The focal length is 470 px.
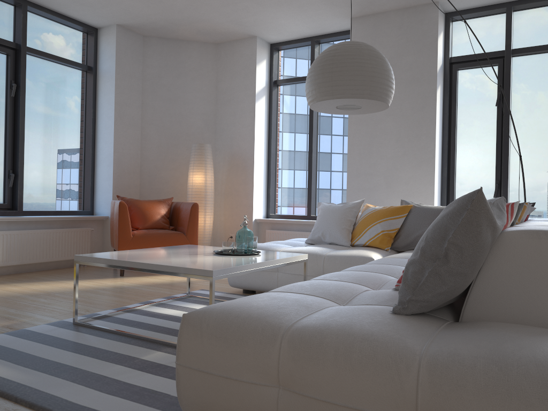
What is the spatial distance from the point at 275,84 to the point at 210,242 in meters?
2.34

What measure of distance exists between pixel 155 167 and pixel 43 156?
137 cm

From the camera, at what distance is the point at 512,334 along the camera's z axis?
1311mm

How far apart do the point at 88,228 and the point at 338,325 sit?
16.0ft

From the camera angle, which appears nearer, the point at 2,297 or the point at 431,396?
the point at 431,396

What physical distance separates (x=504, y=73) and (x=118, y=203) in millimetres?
4363

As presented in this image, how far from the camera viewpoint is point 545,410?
3.52 ft

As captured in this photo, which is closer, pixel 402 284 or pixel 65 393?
pixel 402 284

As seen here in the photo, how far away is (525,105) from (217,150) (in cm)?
377

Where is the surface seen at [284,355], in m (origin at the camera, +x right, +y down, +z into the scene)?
(0.03, 0.45, 1.43)

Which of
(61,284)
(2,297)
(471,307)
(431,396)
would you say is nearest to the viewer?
(431,396)

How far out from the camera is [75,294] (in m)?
2.96

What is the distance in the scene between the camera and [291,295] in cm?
189

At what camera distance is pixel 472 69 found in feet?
17.5

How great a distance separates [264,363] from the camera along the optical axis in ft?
4.77

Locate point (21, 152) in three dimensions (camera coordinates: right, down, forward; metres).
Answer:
(-2.80, -0.59, 5.25)

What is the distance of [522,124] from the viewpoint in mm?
5068

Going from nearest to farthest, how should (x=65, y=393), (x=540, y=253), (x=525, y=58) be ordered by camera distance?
(x=540, y=253) < (x=65, y=393) < (x=525, y=58)

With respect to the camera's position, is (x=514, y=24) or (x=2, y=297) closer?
(x=2, y=297)

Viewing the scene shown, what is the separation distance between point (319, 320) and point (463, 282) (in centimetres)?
50

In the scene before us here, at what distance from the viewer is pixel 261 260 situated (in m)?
2.91

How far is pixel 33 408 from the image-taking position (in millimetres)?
1780

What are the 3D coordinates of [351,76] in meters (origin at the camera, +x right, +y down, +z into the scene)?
(0.48, -0.80, 2.93)
